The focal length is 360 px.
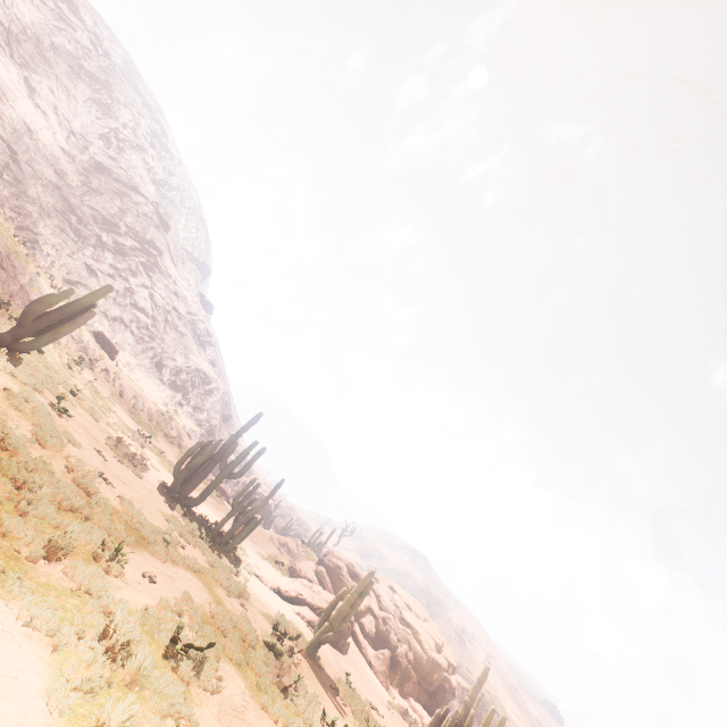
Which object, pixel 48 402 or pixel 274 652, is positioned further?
pixel 48 402

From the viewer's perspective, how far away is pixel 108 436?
50.5ft

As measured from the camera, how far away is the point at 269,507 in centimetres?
4622

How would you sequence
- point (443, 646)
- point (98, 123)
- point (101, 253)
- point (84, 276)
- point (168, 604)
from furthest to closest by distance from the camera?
1. point (98, 123)
2. point (101, 253)
3. point (84, 276)
4. point (443, 646)
5. point (168, 604)

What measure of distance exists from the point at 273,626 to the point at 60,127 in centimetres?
6683

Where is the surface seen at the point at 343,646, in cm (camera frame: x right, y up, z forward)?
(-105, -1503, 1928)

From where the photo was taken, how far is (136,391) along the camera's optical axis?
28.8 metres

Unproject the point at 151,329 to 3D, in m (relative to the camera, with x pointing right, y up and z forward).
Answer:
(-25.83, 4.09, 44.31)

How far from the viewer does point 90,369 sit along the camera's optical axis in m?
23.8

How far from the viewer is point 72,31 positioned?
57344 millimetres

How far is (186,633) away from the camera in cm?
734

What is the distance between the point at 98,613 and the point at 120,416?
2148 cm

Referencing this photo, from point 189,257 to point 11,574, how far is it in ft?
235

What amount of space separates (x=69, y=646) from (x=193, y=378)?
46.4 metres

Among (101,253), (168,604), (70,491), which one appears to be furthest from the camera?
(101,253)

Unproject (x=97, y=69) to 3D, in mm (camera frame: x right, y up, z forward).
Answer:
(-43396, 47838, 59219)

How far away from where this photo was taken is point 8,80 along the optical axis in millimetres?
39156

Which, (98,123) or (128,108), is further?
(128,108)

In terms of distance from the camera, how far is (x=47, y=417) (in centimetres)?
978

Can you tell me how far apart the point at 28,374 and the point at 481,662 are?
271ft

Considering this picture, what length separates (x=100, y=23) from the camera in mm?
66625

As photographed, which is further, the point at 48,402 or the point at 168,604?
the point at 48,402

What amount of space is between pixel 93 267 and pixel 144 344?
9.53m
